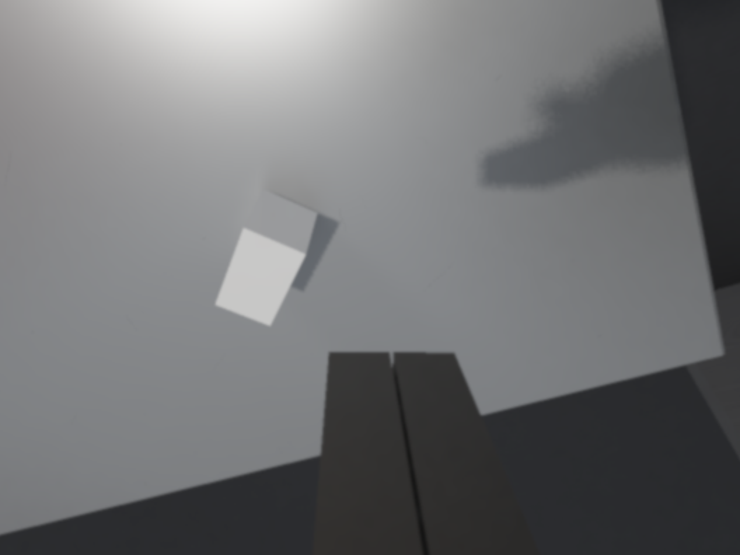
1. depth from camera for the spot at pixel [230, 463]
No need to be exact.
43 cm.
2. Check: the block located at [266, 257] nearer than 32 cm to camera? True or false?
True.
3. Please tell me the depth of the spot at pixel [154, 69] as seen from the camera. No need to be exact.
21 cm.
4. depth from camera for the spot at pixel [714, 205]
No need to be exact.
110 cm.
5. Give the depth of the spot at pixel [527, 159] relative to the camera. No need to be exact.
23 cm.
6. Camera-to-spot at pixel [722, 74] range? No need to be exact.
94 cm.
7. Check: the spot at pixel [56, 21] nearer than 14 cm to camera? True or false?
False.
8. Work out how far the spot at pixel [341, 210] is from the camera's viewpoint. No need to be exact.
25 cm.
